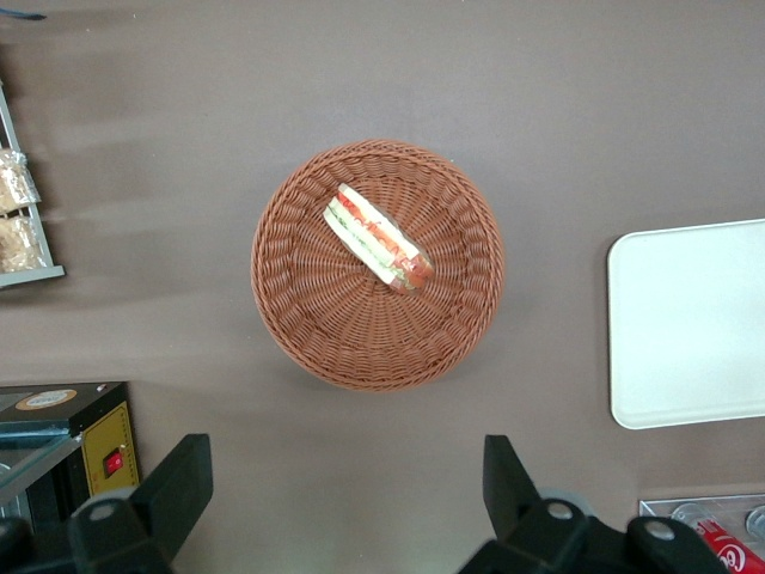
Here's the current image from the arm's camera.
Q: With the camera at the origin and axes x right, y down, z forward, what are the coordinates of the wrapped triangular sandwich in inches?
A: (-0.3, -2.3, 18.9)
